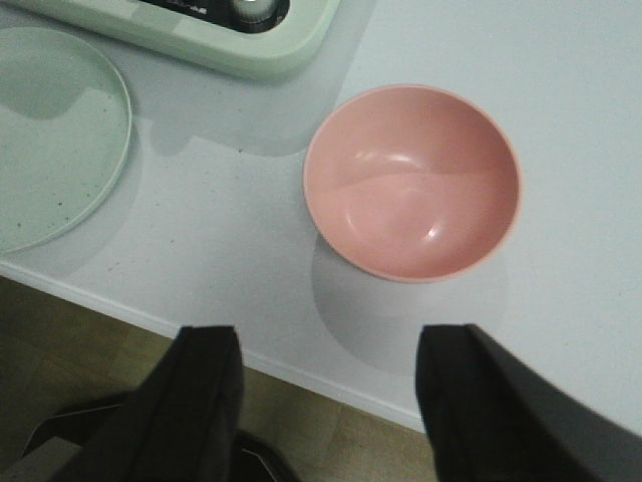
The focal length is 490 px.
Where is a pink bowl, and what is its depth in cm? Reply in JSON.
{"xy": [411, 173], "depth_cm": 36.1}
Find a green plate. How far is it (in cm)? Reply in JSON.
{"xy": [65, 104], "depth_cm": 38.6}
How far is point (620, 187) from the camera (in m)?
0.370
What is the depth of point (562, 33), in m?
0.416
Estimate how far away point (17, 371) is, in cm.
109.4
